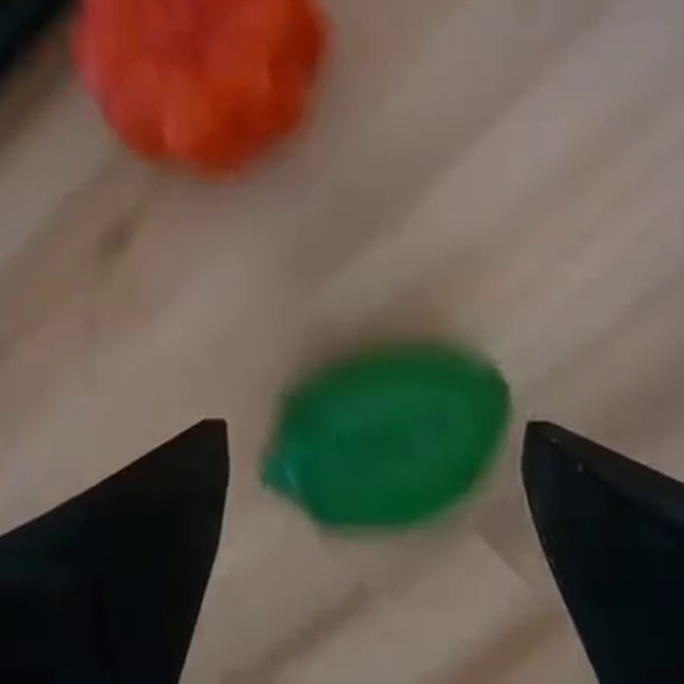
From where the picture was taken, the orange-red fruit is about 17.6 cm away.
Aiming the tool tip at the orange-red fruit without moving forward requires 4.9 cm left and 7.1 cm up.
